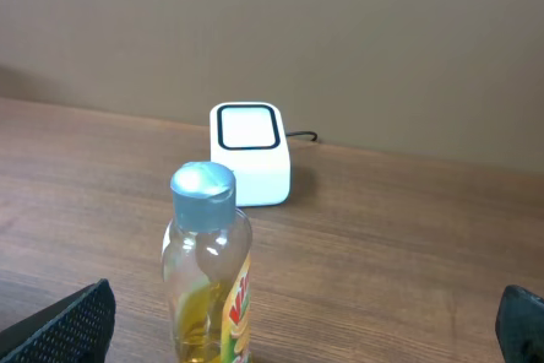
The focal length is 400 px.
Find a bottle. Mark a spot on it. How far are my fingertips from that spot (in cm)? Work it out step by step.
Where the fingertips would meet: at (305, 304), depth: about 9.5 cm
Bottle: at (210, 233), depth: about 19.4 cm
Ahead = object depth - fingertip depth = 19.4 - 9.5 = 9.9 cm
Right of the fingertips: about -4.7 cm
Down from the fingertips: about 0.2 cm
Distance = sqrt(ahead^2 + right^2 + down^2) = sqrt(9.9^2 + (-4.7)^2 + 0.2^2) = 11.0 cm
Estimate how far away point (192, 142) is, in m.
0.612
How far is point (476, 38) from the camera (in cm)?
53.3
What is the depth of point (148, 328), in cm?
30.2
